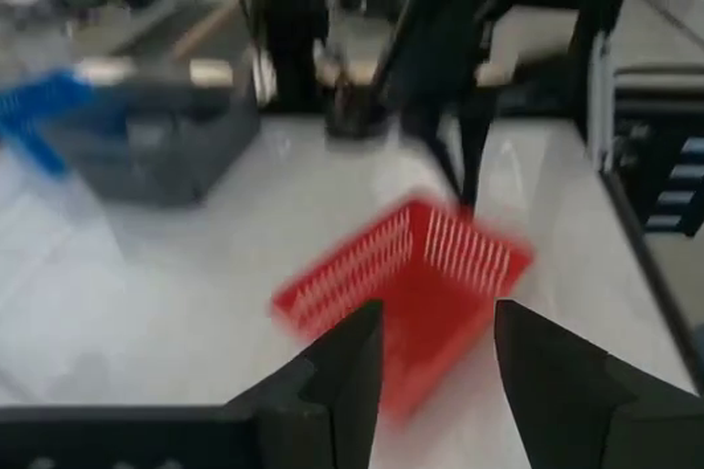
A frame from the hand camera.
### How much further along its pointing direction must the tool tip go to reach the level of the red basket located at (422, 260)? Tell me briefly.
252 mm in the pointing direction.

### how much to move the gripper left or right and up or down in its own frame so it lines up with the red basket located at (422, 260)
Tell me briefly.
Shift 7 mm to the right and 88 mm down.

